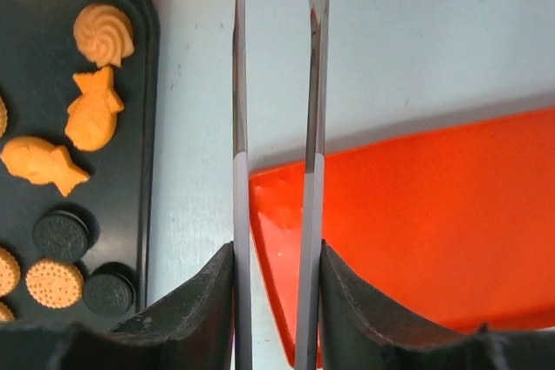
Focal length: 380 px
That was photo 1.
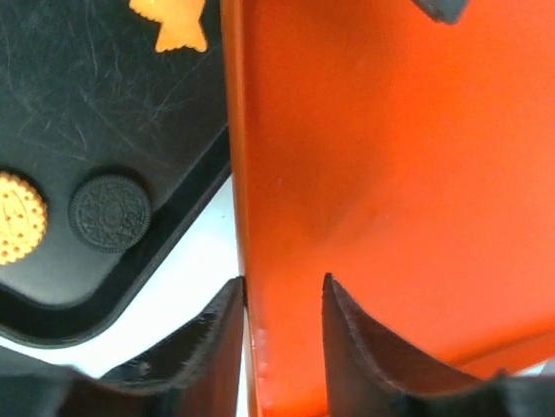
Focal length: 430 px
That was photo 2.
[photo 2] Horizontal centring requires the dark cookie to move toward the right.
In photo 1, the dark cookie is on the left.
